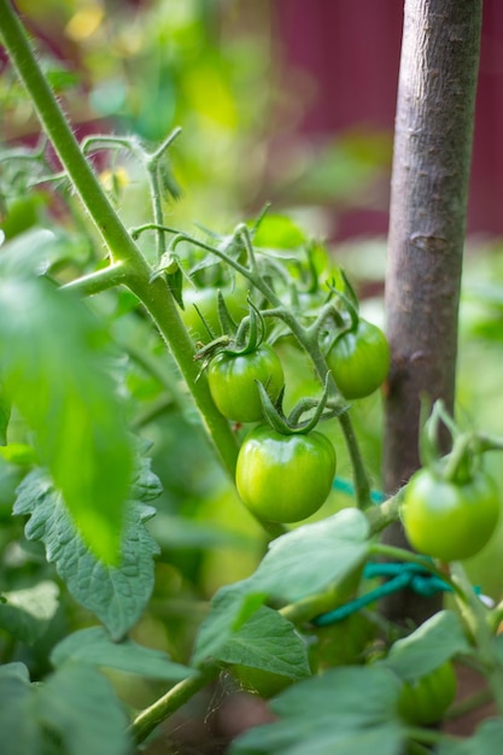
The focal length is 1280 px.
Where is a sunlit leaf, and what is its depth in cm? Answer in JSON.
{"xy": [82, 562], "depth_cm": 52.4}
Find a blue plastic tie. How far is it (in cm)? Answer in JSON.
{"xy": [387, 587], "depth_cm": 60.5}
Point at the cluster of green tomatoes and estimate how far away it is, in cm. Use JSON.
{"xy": [298, 444], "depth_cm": 52.0}
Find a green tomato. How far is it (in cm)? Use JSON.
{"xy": [285, 473], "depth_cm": 51.5}
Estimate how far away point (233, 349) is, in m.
0.538
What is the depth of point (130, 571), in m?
0.521
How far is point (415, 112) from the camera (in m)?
0.590
